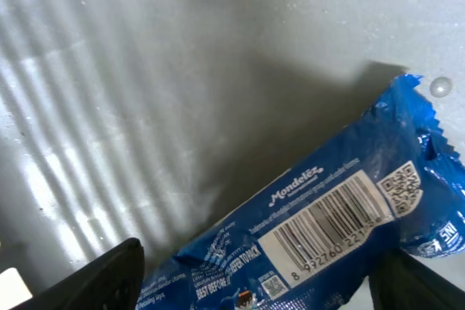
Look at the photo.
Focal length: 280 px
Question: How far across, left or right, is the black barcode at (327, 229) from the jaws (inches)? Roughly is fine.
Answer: right by 1 in

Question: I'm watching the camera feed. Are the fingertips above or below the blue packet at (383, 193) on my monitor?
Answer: below

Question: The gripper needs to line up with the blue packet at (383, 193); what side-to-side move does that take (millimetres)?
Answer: right by 38 mm

